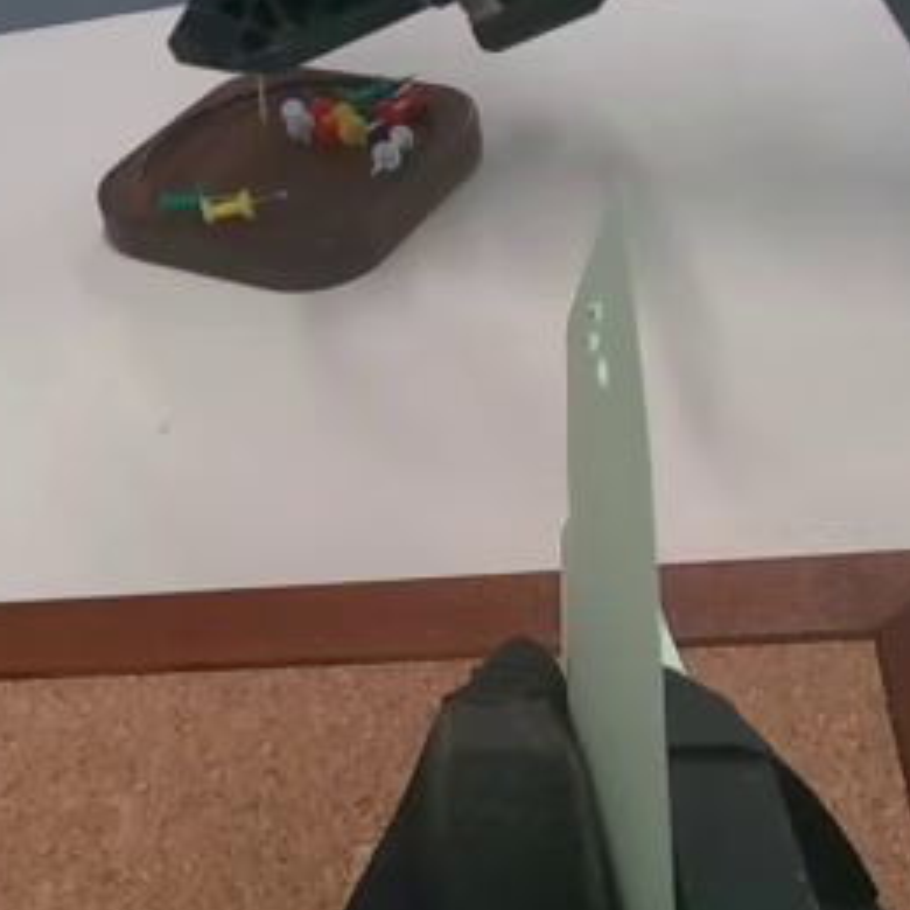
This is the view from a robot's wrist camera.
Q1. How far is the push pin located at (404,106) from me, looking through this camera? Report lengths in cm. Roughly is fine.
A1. 38 cm.

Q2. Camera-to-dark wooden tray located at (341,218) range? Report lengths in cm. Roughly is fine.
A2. 35 cm.

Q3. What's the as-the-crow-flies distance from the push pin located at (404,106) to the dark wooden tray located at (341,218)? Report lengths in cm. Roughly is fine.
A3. 6 cm.

